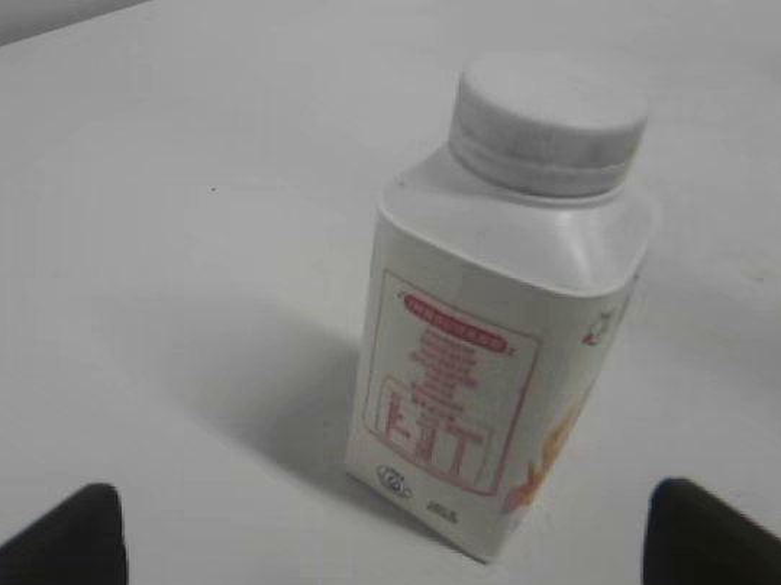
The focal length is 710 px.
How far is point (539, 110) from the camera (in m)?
0.138
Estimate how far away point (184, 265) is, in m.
0.272
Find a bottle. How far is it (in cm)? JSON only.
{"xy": [493, 377], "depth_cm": 15.9}
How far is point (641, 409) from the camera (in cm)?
24.7
